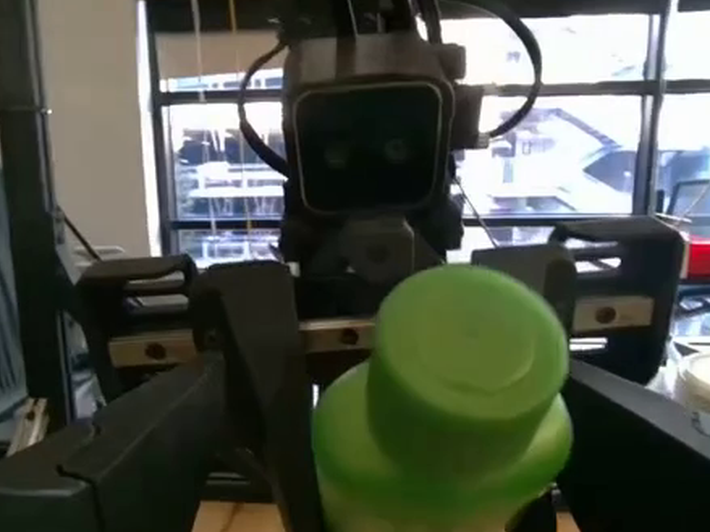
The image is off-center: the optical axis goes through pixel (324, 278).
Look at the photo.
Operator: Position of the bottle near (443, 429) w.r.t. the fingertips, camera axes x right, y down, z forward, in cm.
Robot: (0.2, -0.1, -5.0)
